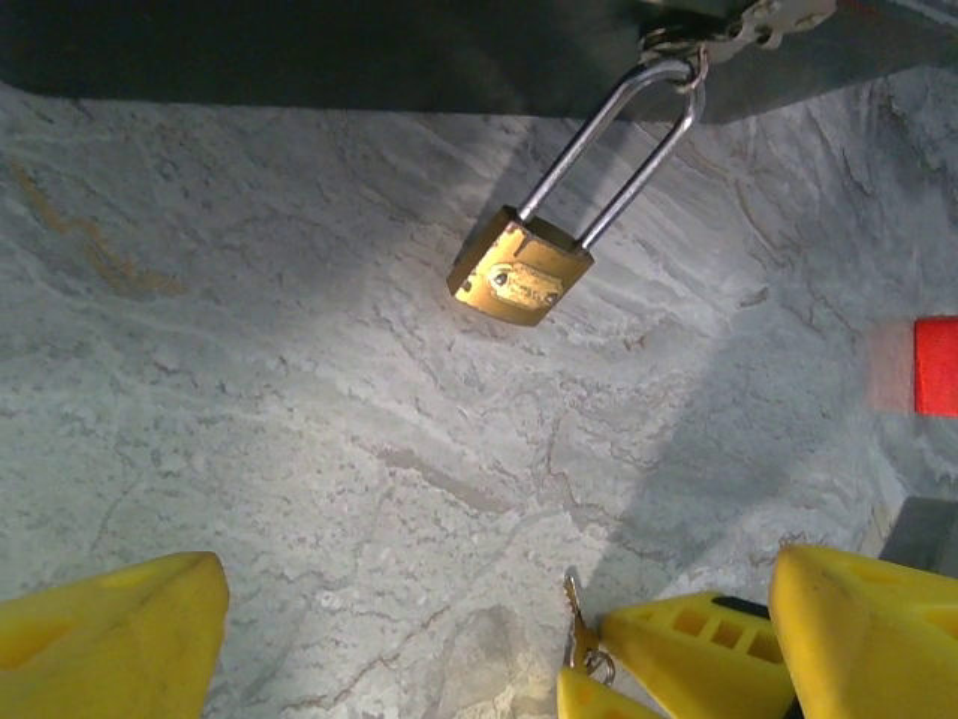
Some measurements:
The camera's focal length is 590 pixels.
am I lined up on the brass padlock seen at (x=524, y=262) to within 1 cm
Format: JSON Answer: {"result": false}
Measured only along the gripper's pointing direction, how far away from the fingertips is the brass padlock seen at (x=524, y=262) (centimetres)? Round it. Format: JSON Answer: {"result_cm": 7}
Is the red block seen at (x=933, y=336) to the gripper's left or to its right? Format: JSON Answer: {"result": "right"}
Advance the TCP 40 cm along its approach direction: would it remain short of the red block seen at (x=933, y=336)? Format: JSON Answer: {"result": false}
